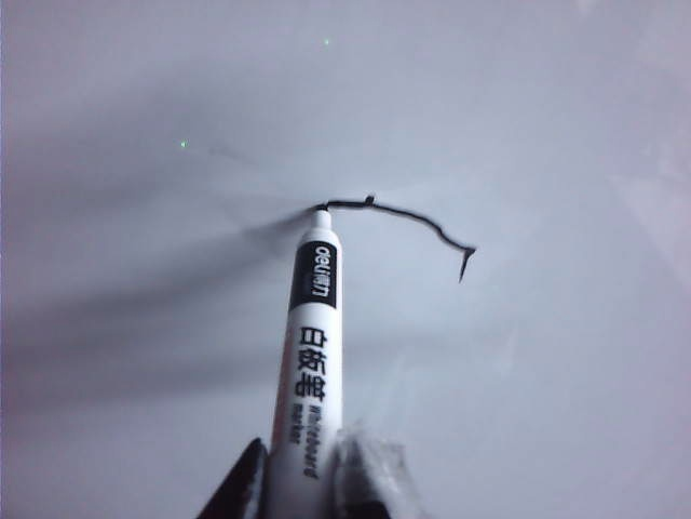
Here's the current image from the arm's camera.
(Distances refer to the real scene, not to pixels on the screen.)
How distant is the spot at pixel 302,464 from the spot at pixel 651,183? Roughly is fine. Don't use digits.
One hundred twenty-seven millimetres.

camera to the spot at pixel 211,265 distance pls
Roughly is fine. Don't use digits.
Two hundred seven millimetres.

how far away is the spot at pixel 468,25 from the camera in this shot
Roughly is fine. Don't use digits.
One hundred forty-one millimetres.

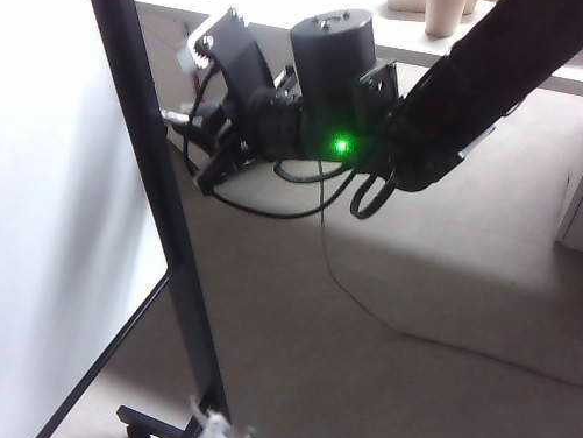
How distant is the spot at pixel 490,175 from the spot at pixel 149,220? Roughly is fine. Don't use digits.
One thousand four hundred eighty-seven millimetres.

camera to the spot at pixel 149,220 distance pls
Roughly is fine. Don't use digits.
Five hundred seventy-four millimetres.

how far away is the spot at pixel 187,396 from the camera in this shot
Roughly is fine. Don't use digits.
One thousand two hundred forty-six millimetres.

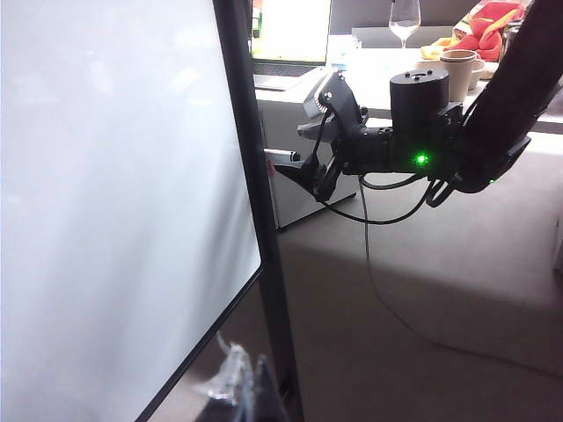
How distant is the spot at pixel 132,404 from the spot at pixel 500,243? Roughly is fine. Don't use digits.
One thousand five hundred sixty-four millimetres.

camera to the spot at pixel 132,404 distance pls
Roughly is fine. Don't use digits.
Four hundred twenty-two millimetres.

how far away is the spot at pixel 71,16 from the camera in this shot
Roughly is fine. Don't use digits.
Two hundred ninety-eight millimetres.

